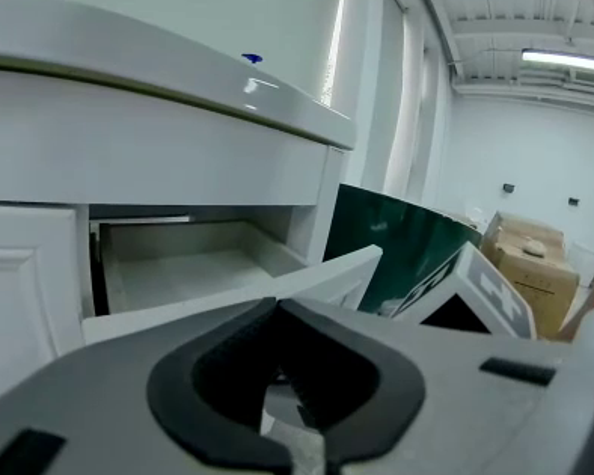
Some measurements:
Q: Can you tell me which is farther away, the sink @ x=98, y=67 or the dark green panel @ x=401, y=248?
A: The farther one is the dark green panel.
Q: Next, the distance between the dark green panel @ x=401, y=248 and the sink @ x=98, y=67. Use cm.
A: Roughly 56.7 cm.
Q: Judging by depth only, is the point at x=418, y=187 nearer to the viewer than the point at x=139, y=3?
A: nope
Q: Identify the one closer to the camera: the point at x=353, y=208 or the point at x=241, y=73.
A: Going with the point at x=241, y=73.
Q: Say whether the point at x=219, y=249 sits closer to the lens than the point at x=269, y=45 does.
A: yep
